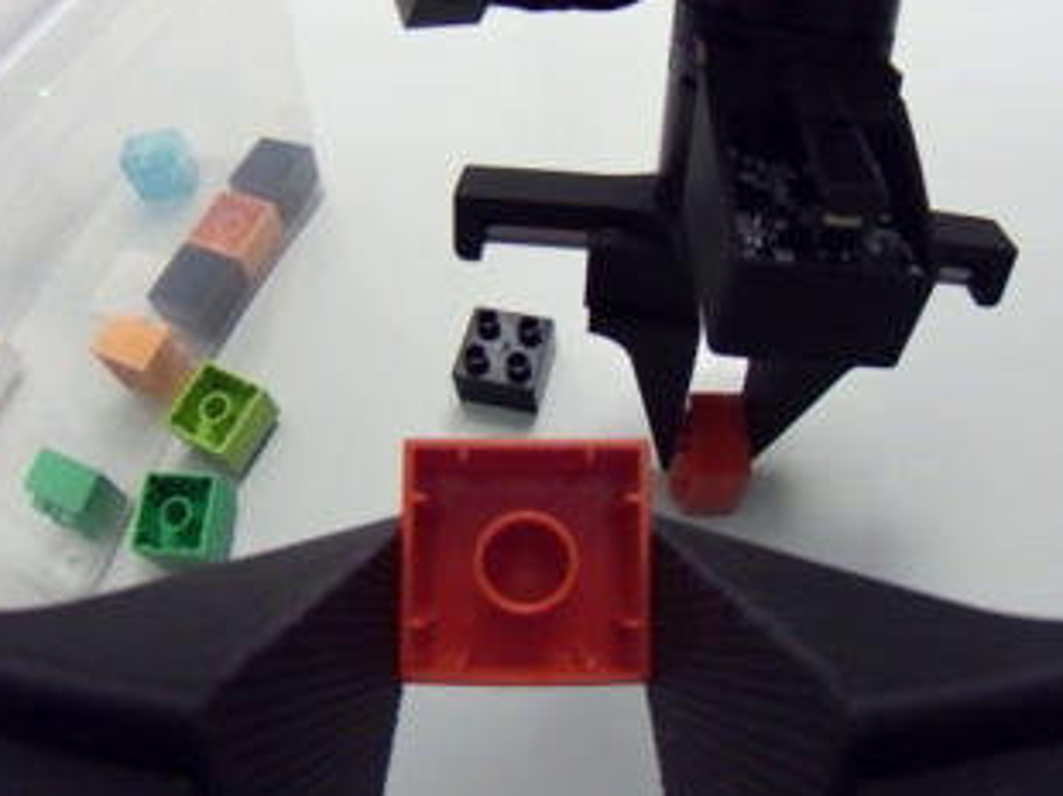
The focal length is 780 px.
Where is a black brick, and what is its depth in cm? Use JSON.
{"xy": [509, 358], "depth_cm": 28.2}
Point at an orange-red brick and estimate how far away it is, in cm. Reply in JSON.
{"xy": [529, 564], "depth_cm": 9.7}
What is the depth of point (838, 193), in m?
0.134
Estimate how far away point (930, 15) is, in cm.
42.0
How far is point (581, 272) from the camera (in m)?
0.327
